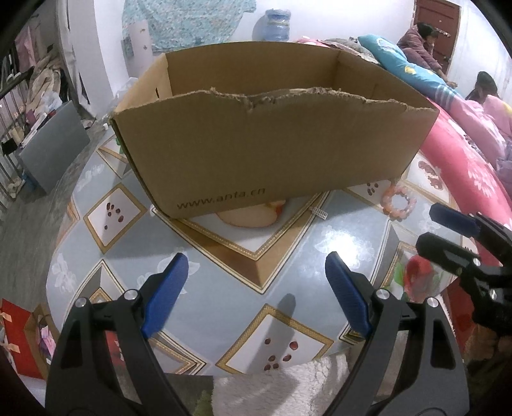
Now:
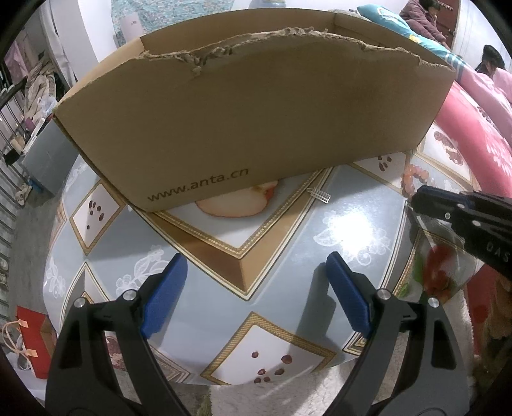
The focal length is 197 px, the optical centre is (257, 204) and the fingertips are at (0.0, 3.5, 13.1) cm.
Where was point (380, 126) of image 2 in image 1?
[370, 159]
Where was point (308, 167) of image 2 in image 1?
[311, 190]
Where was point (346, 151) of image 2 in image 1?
[341, 179]
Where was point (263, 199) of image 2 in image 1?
[274, 214]
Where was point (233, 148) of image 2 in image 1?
[258, 171]
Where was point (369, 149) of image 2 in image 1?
[360, 177]
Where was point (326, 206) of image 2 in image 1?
[324, 222]
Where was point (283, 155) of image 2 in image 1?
[294, 179]
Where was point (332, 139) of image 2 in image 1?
[332, 169]
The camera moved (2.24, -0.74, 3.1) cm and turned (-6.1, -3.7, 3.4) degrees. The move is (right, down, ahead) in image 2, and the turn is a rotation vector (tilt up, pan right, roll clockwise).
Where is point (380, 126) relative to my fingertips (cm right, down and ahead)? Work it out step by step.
In image 1: (370, 159)
Lens distortion: too large to triangulate
Estimated depth ≈ 12.4 cm
Right of the camera ≈ 9.8 cm
Down from the camera ≈ -6.2 cm
From the fingertips = (right, down, depth) − fingertips = (9.8, -6.2, 12.4) − (0.0, 3.5, 13.1) = (9.8, -9.7, -0.7) cm
Between the fingers? no
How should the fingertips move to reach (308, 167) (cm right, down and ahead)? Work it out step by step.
In image 1: (311, 190)
Lens distortion: small
Corrected for the turn = (311, 190) rotated by (6.1, 3.7, -3.4) degrees = (324, 164)
Parallax in x = 324 − 308 = 16 px
Pixels from centre = 324 − 257 = 67 px
Depth = (focal length × move right − pixels from centre × move ahead) ÷ parallax = (197 × 2.24 − 67 × 3.1) ÷ 16 = (441.28 − 207.7) ÷ 16 = 233.58 ÷ 16 = 14.6 cm
Right of the camera ≈ 4.0 cm
Down from the camera ≈ -2.8 cm
From the fingertips = (right, down, depth) − fingertips = (4.0, -2.8, 14.6) − (0.0, 3.5, 13.1) = (4.0, -6.3, 1.5) cm
Between the fingers? no
